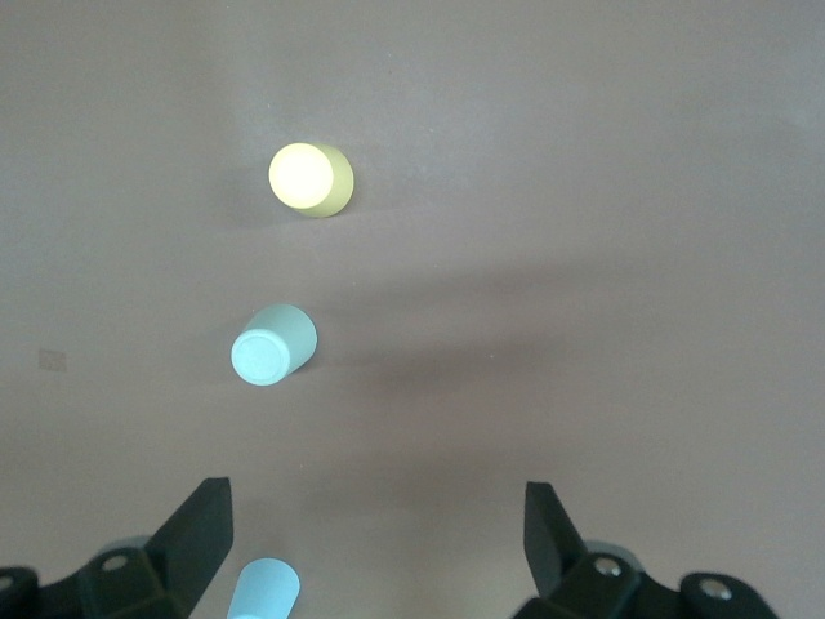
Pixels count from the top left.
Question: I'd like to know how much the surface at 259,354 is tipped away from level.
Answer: 3°.

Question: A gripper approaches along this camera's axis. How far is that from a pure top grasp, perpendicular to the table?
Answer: 11°.

